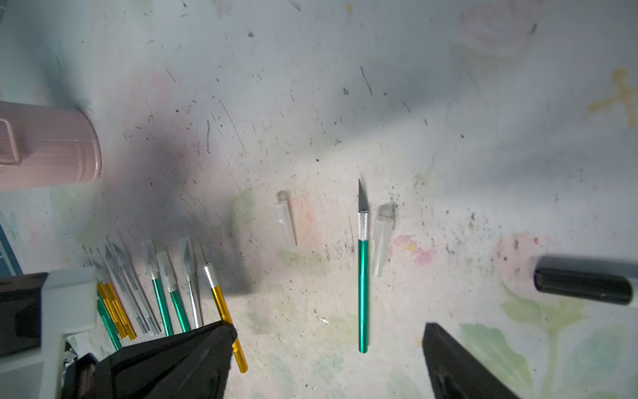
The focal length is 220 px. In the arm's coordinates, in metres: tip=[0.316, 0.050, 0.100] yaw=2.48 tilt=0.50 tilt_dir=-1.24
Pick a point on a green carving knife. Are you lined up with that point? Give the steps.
Green carving knife: pixel (362, 276)
Spot straight below the gripper: (370, 255)
Gap right in the picture ~ -0.005 m
Gap up in the picture ~ -0.018 m
Picture right, in the arm's axes = (cos(yaw), sin(yaw)) = (cos(2.48), sin(2.48)) = (-0.789, 0.614)
Picture up, in the arm's axes = (-sin(yaw), cos(yaw)) = (-0.614, -0.789)
Move = gap right * picture right + gap up * picture up = -0.005 * (-0.789, 0.614) + (-0.018) * (-0.614, -0.789) = (0.015, 0.011) m
Target = tip + move = (0.316, 0.050) + (0.015, 0.011) = (0.331, 0.061) m
Length of the move = sqrt(0.015**2 + 0.011**2) = 0.019 m
Lined up (within 0.02 m)? 0.019 < 0.02, so yes
